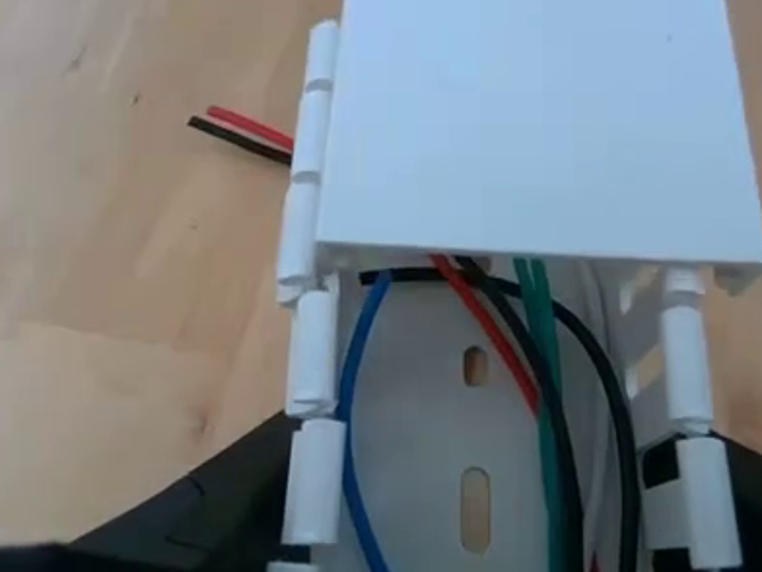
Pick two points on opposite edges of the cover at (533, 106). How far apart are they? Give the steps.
True size ≈ 5.4 cm
Edges: (334, 97), (744, 117)
Size in the image = √((744 − 334)² + (117 − 97)²) = 410 px
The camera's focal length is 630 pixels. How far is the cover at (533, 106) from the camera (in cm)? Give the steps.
Depth = focal length × true size ÷ size in the image = 630 × 5.4 ÷ 410 = 8.3 cm
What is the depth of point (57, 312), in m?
0.125
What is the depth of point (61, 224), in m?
0.132
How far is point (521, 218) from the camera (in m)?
0.077
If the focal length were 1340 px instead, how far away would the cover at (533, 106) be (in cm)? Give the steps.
Depth = focal length × true size ÷ size in the image = 1340 × 5.4 ÷ 410 = 17.6 cm
